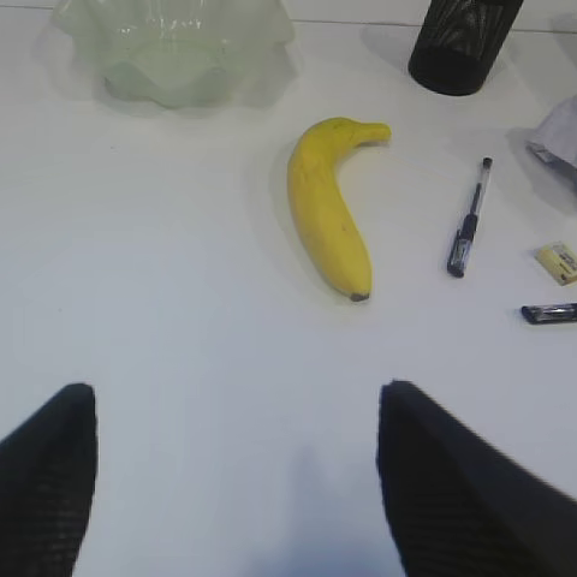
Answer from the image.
From the jaws, how far left or right is the eraser at (555, 257) in centimeters? Number only. Use signs: + is right.
Answer:
+25.1
tool tip to the banana at (334, 243), distance please
Measure in centimeters. Number only.
Answer:
31.5
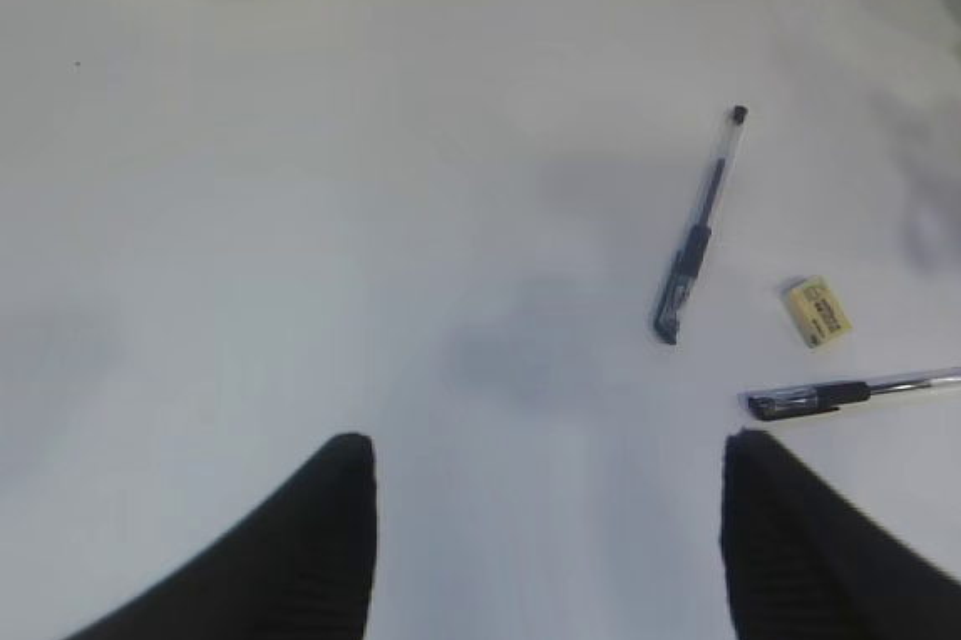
From the jaws, how far left or right is the eraser at (812, 305) in centimeters? Number only. Count right as positive.
Answer:
+14.0
tool tip to the pen at (801, 401), distance please
Measure in centimeters. Number only.
Answer:
32.2
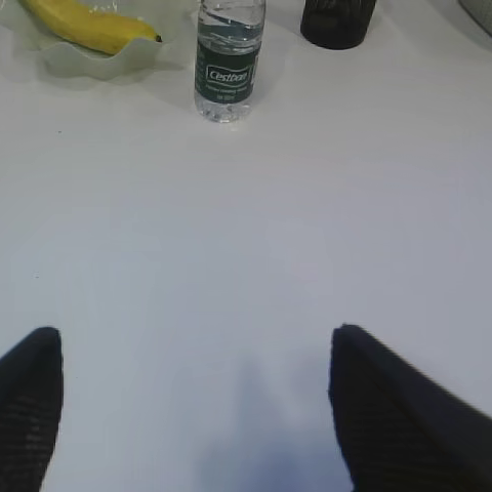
From the jaws, how far left or right is the bottle at (231, 25) in centimeters? Number only. Use signs: + is right.
Answer:
+3.3
